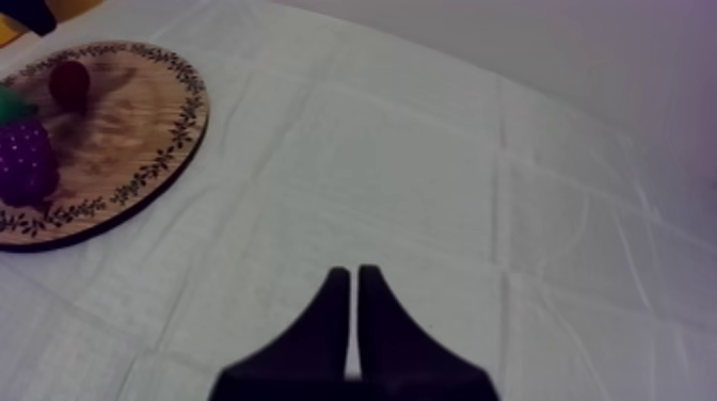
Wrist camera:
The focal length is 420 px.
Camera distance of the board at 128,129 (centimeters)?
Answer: ~35.4cm
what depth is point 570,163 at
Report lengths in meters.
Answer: ~0.488m
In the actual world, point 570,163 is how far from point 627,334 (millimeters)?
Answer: ~237mm
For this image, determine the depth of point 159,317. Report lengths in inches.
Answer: ~9.9in
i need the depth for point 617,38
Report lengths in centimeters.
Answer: ~52.9cm
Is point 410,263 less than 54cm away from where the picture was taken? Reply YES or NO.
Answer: YES
